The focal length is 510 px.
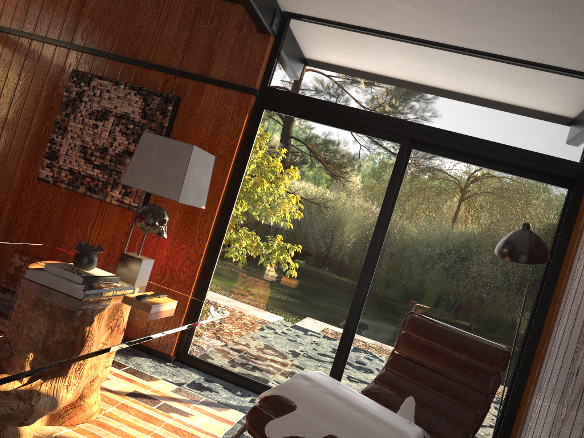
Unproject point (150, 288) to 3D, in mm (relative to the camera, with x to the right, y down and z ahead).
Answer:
(-704, 347, 2513)

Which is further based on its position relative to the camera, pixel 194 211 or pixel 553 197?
pixel 194 211

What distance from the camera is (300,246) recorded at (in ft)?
11.2

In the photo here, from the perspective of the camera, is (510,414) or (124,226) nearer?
(510,414)

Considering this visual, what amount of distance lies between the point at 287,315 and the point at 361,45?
1.90m

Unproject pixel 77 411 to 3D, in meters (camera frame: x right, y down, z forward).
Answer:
(-0.95, 0.85, 2.25)

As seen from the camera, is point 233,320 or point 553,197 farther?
point 233,320

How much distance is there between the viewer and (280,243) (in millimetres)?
3456

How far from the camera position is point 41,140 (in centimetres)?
385

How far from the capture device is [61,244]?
147 inches

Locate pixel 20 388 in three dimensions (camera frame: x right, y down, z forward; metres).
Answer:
(-1.04, 0.65, 1.94)

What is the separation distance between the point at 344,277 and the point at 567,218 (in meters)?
1.40

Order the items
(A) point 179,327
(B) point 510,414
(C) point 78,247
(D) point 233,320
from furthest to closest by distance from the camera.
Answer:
(D) point 233,320, (B) point 510,414, (C) point 78,247, (A) point 179,327

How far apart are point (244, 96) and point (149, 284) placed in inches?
61.3

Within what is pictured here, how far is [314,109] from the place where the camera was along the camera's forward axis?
346 centimetres

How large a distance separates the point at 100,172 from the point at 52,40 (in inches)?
45.6

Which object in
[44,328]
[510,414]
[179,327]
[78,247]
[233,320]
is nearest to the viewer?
[44,328]

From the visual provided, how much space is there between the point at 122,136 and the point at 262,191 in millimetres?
1101

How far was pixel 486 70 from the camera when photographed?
3.25m

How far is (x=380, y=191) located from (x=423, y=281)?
25.3 inches

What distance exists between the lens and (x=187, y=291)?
349 cm

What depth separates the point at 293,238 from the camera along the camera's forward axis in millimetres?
3438

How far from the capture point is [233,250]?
11.6ft
